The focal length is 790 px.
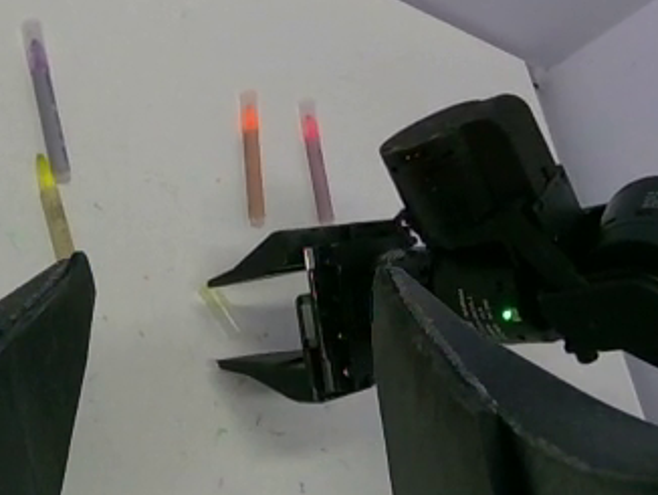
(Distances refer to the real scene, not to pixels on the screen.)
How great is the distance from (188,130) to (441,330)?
0.500m

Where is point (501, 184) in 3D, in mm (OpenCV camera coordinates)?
(77, -29, 363)

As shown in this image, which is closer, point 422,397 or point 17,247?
point 422,397

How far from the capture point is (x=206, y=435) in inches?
19.53

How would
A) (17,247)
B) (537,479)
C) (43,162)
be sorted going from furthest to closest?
(43,162), (17,247), (537,479)

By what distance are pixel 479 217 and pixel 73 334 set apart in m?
0.266

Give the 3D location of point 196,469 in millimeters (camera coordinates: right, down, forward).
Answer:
(-80, 133, 482)

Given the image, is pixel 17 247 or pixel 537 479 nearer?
pixel 537 479

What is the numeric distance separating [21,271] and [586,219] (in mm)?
311

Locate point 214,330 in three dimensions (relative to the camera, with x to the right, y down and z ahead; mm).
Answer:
(-77, 55, 531)

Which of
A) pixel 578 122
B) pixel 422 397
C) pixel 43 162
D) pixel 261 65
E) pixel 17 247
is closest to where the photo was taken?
pixel 422 397

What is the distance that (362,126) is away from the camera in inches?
28.81

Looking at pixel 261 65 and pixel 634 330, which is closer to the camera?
pixel 634 330

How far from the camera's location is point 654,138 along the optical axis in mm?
937

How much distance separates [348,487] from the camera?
55.5 cm

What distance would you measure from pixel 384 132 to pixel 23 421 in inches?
26.14

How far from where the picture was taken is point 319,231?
1.539 ft

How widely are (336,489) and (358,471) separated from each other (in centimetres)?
2.6

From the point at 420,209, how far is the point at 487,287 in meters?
0.050

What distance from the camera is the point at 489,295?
1.282 ft

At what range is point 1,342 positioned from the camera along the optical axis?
0.098 meters

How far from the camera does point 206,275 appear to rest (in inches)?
21.40

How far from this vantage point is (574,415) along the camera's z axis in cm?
8.5
